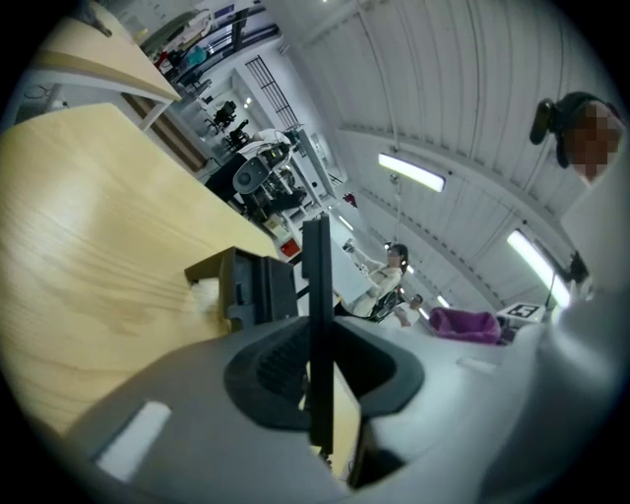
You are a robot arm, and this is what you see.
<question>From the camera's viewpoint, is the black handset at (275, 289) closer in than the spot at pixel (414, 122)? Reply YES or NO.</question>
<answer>YES</answer>
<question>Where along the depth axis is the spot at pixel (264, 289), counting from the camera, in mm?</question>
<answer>approximately 144 millimeters</answer>
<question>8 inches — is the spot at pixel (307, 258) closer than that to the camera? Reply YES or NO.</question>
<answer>YES</answer>
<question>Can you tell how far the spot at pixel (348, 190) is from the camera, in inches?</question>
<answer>approximately 156.2 inches</answer>
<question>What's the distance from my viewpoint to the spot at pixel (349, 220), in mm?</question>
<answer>approximately 5147 millimeters</answer>
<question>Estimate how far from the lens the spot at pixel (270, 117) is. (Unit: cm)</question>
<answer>approximately 561.5 centimeters</answer>
